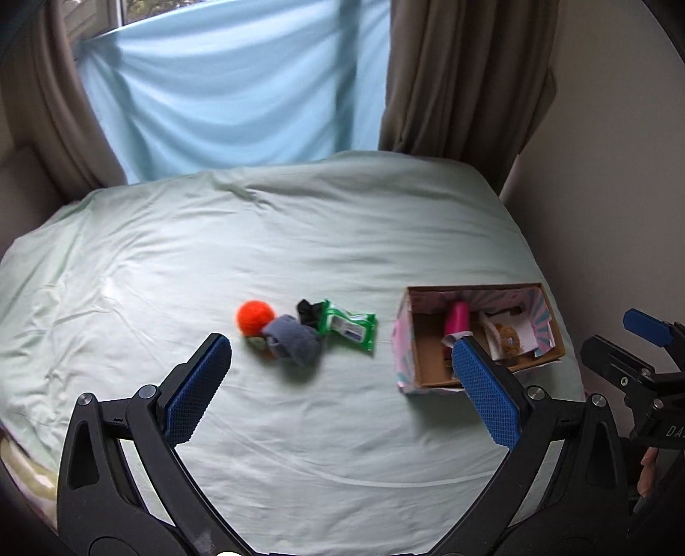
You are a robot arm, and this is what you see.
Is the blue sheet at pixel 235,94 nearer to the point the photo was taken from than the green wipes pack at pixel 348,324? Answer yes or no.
no
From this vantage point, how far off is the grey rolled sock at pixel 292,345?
41.0 cm
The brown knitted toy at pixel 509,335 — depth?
42.9 cm
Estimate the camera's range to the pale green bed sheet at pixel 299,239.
62.8 cm
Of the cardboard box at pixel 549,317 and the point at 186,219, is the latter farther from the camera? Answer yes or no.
yes
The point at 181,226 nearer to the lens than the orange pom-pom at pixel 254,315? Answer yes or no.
no
